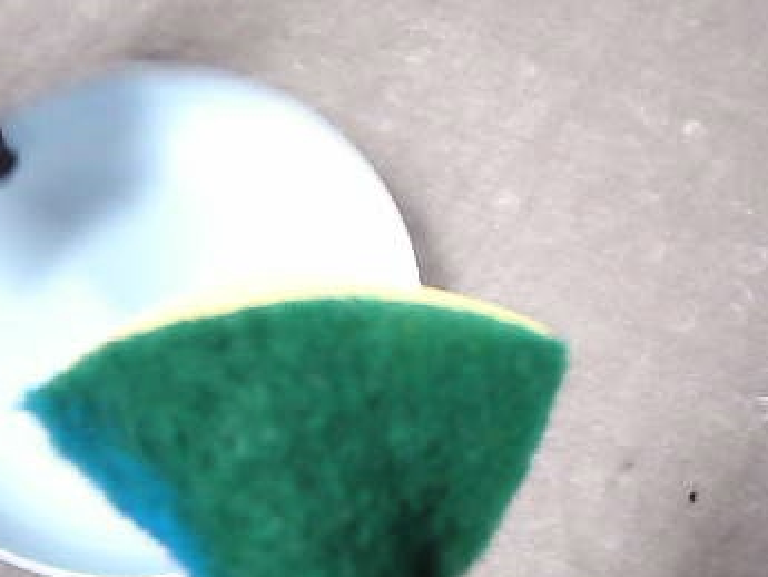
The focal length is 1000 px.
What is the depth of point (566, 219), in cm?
40.9
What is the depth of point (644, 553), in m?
0.343
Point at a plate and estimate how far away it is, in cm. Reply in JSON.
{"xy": [170, 183], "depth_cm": 42.3}
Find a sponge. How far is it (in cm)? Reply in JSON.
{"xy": [323, 451], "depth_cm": 9.7}
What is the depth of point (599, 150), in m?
0.422
